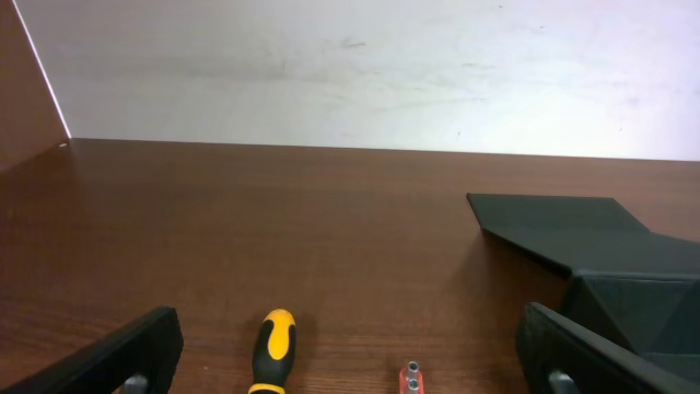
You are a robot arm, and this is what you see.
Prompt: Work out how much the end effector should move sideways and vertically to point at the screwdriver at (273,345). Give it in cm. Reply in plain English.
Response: It needs 5.4 cm to the left and 13.0 cm down.

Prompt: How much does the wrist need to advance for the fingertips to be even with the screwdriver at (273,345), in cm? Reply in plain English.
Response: I'd say 10.6 cm.

